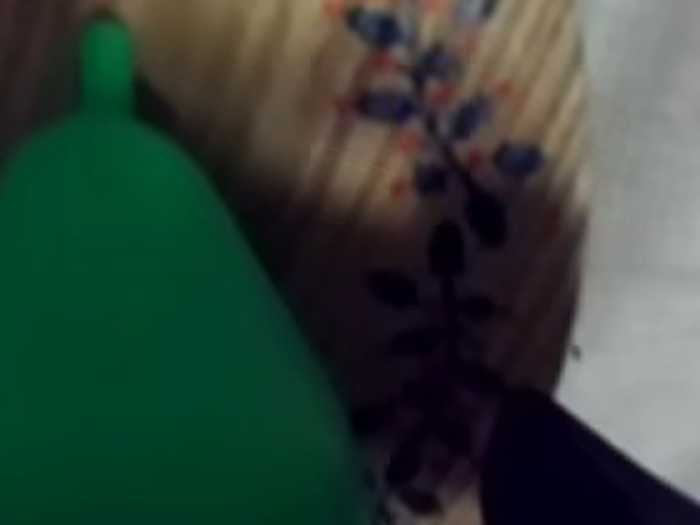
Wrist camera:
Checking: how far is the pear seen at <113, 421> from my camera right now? 9.2 cm
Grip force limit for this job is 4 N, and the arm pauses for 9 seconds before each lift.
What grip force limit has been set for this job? The grip force limit is set to 4 N.
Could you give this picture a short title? Green pear beside painted leaves
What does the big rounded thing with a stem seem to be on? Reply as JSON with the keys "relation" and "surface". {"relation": "on", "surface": "wooden surface with a leaf pattern"}
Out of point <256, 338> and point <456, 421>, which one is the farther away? point <456, 421>
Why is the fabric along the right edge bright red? It isn't red; it's whitish.
